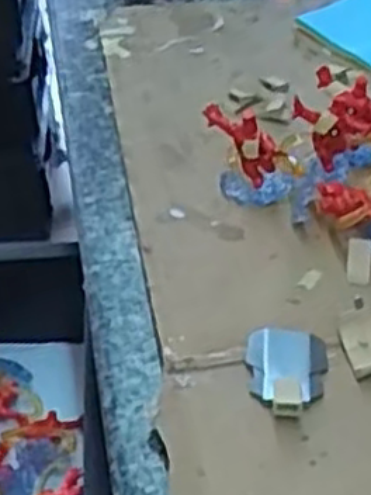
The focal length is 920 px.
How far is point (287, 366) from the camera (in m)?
0.38
